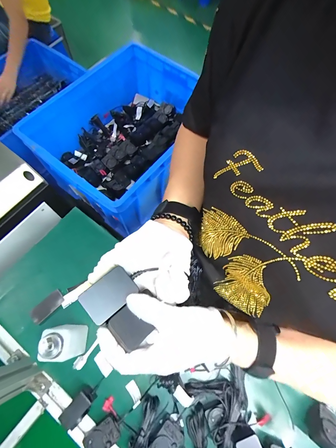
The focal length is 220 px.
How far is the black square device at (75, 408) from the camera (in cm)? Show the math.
Edge pixels: (93, 390), (62, 427)
Physical size ~ 8.8 cm
Size in the image = sqrt((93 - 62)**2 + (427 - 390)**2) = 48 px
Depth = focal length * physical size / size in the image = 220 * 8.8 / 48 = 40.3 cm
